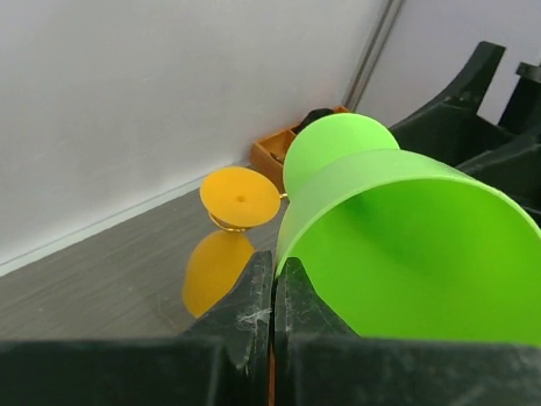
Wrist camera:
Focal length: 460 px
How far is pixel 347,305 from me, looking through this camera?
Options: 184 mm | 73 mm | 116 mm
184 mm
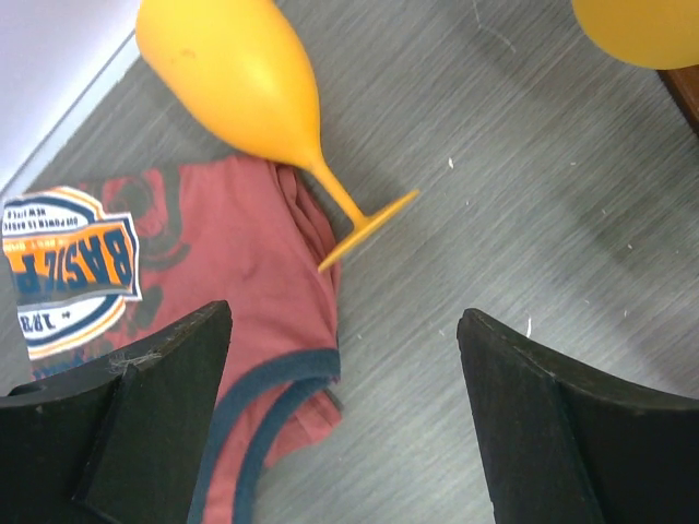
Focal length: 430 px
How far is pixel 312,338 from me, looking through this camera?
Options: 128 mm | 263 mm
263 mm
